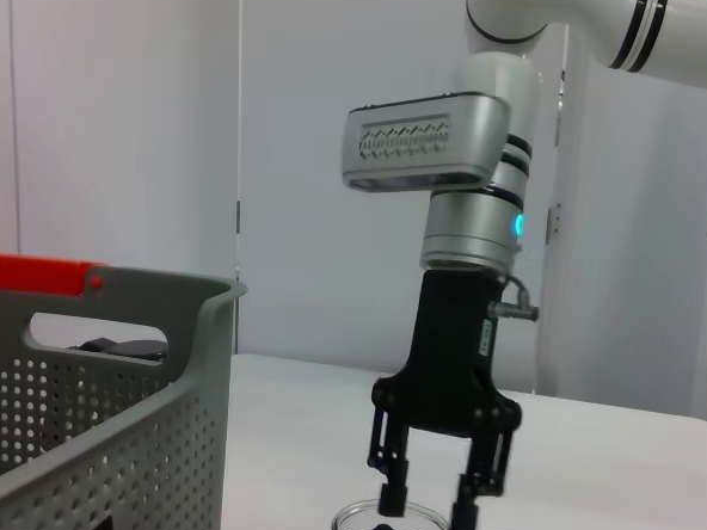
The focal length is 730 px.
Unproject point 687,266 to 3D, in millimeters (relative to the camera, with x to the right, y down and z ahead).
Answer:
(402, 2, 897)

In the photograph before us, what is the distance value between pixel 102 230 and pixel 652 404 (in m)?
0.692

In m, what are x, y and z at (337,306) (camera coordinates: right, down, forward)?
(-0.021, 0.054, 0.954)

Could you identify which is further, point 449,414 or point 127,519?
point 449,414

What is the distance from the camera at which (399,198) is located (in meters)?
0.909

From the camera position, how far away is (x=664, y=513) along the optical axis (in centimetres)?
59.1

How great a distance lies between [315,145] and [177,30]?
0.223 meters

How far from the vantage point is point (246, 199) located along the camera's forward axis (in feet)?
3.149

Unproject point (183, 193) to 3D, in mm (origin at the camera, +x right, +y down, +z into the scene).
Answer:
(-194, -81, 826)

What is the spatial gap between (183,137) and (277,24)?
0.683 feet

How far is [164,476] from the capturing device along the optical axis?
0.357 meters

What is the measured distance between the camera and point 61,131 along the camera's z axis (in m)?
0.628

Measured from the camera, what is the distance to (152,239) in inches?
30.49

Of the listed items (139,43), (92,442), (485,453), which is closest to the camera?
(92,442)

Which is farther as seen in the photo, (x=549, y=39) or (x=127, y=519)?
(x=549, y=39)

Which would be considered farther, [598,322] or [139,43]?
[598,322]

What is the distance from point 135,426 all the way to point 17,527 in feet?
0.235

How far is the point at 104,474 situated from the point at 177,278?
0.574 feet

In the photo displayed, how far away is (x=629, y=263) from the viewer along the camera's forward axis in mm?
901

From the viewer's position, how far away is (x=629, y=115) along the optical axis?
0.870m

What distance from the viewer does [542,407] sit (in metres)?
0.828

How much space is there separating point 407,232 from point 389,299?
90 mm

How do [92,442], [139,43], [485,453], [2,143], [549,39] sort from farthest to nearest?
1. [549,39]
2. [139,43]
3. [2,143]
4. [485,453]
5. [92,442]
